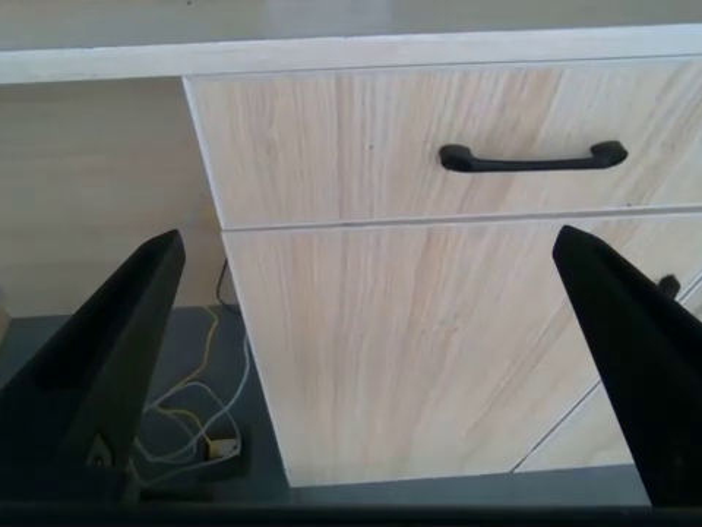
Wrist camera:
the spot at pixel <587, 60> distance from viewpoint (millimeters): 276
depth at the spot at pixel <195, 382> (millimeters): 1171
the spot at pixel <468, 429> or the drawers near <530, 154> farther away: spot at pixel <468, 429>
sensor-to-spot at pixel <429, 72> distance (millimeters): 272
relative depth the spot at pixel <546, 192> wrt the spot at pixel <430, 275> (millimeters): -73
